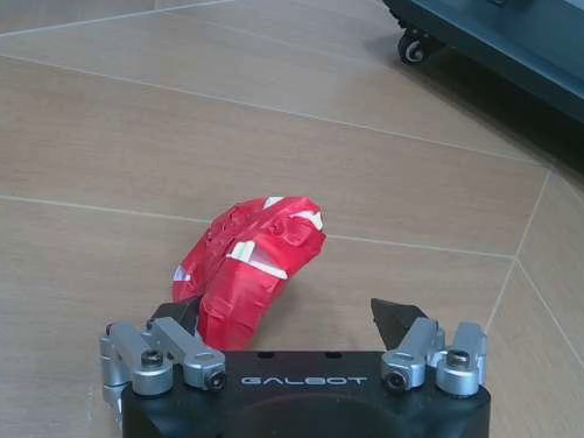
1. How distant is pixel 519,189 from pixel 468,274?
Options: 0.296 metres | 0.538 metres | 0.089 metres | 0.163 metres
0.163 metres
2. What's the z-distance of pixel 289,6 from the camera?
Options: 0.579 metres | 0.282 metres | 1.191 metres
0.579 metres
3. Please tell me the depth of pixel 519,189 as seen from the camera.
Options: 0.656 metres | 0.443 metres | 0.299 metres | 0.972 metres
0.443 metres
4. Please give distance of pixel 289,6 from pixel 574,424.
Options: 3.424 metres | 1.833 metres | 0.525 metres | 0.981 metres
0.525 metres
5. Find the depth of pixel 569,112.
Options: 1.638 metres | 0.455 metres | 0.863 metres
0.455 metres
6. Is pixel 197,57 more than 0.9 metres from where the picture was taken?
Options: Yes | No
No
